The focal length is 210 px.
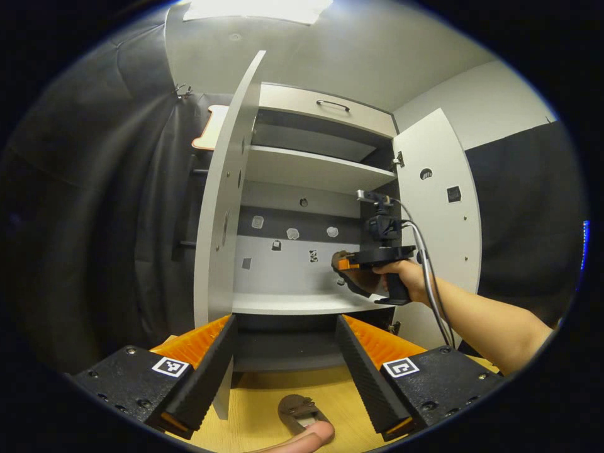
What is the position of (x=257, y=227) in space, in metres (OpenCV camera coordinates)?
(-0.156, 0.004, 0.686)

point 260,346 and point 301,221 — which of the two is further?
point 301,221

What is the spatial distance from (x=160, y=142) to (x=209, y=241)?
31.18 inches

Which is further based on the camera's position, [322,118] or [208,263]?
[322,118]

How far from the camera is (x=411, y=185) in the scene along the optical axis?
48.5 cm

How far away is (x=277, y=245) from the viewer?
69.7cm

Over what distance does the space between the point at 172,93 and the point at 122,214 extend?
678 millimetres

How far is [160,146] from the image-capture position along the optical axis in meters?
0.620

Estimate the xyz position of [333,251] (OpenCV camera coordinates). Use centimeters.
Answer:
(12.0, 10.6, 74.3)

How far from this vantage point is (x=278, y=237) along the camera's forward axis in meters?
0.701

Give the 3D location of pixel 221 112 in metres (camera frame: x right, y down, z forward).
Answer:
(-0.352, -0.593, 0.721)

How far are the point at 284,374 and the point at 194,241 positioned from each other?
1.999 feet

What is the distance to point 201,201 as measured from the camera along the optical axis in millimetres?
680

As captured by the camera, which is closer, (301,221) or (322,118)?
(322,118)

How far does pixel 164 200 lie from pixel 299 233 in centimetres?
53.6

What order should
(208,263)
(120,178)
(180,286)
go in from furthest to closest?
(180,286) > (120,178) > (208,263)

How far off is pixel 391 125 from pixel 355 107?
14.2cm

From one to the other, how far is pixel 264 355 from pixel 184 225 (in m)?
0.568

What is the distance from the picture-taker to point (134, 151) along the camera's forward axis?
0.455m

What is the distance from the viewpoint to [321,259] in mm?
729

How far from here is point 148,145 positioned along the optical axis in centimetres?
53.0

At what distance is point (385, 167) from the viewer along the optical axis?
0.602 meters

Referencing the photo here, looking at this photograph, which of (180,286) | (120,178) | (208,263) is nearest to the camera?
(208,263)
